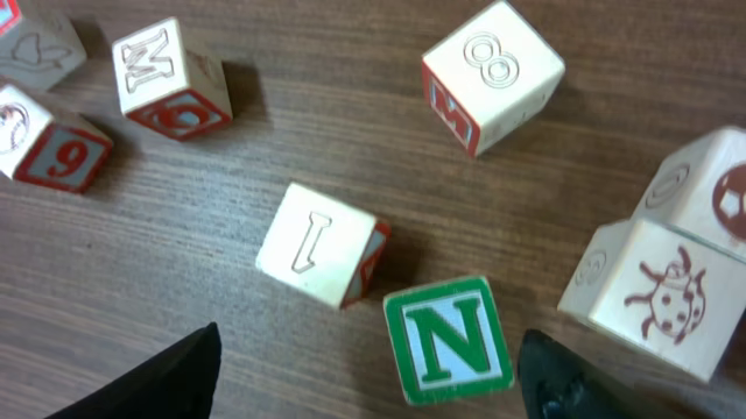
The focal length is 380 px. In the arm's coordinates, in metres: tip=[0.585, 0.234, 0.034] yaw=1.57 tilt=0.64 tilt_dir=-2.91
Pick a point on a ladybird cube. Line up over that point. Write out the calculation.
Ladybird cube: at (653, 290)
Spot straight below the gripper: (389, 326)
Offset right in the picture ≈ 0.074 m
Offset up in the picture ≈ 0.015 m
Picture right, in the arm's axes = (cos(yaw), sin(yaw)) = (cos(1.57), sin(1.57)) = (0.001, 1.000)
Picture up, in the arm's axes = (-sin(yaw), cos(yaw)) = (-1.000, 0.001)
Move = offset right * picture right + offset up * picture up = 0.074 * (0.001, 1.000) + 0.015 * (-1.000, 0.001) = (-0.015, 0.074) m
New position = tip + move = (0.585, 0.234) + (-0.015, 0.074) = (0.570, 0.308) m
Distance to move = sqrt((-0.015)^2 + 0.074^2) = 0.076 m
Already lined up (within 0.02 m)? 0.076 >= 0.02, so no
